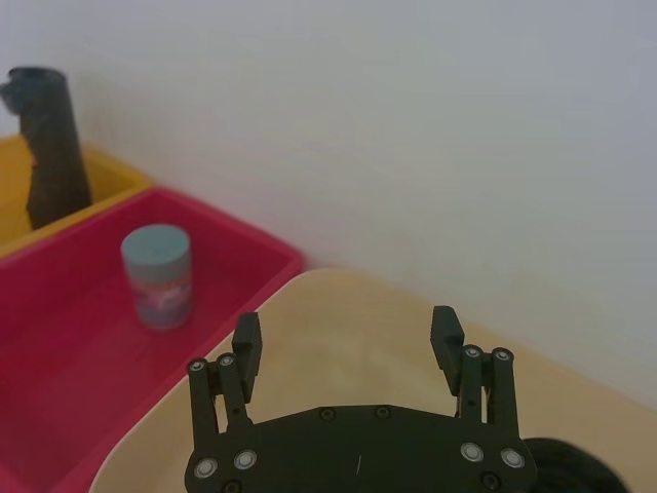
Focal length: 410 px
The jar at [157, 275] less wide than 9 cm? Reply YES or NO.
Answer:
YES.
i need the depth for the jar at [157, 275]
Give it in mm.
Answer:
Depth: 299 mm.
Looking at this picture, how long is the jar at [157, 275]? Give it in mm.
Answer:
Roughly 86 mm.
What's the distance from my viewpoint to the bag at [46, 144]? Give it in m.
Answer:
0.343 m, roughly.
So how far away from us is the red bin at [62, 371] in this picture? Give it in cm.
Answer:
29.9 cm from the camera.
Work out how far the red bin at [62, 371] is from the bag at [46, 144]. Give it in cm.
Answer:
About 19.1 cm apart.
